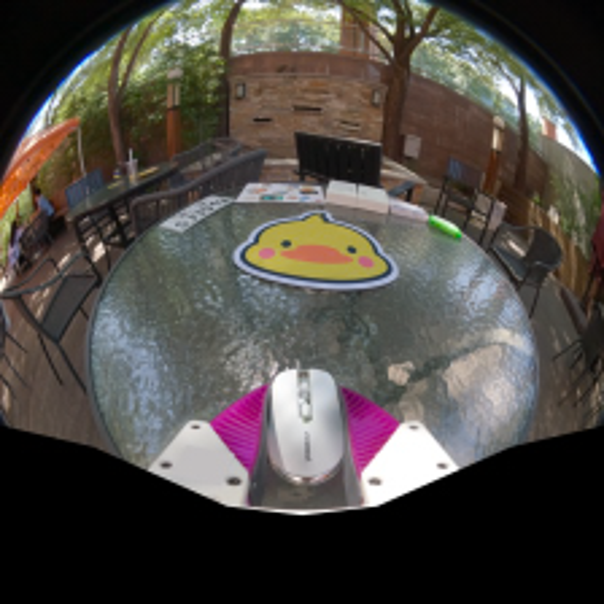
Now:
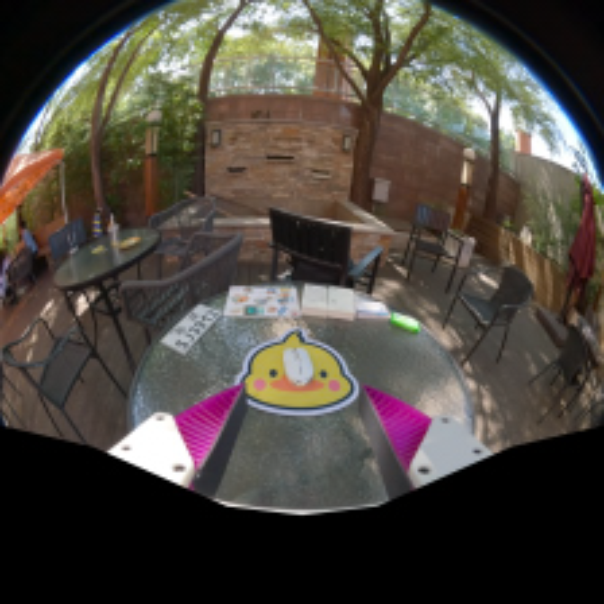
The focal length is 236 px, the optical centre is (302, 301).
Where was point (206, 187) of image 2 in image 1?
[231, 135]
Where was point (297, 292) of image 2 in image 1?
[322, 187]
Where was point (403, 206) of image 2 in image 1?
[434, 164]
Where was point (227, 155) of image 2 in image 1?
[253, 106]
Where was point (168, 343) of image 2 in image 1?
[167, 226]
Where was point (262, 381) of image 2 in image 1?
[271, 250]
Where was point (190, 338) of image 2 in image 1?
[192, 219]
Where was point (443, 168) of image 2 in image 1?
[474, 134]
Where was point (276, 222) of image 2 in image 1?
[302, 147]
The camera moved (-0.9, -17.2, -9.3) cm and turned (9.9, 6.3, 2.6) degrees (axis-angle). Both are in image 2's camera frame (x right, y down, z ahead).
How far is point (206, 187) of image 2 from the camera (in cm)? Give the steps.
In image 1: (231, 135)
Lens distortion: too large to triangulate
Depth ≈ 354.4 cm
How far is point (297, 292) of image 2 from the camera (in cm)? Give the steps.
In image 1: (322, 187)
Lens distortion: too large to triangulate
Depth ≈ 73.1 cm
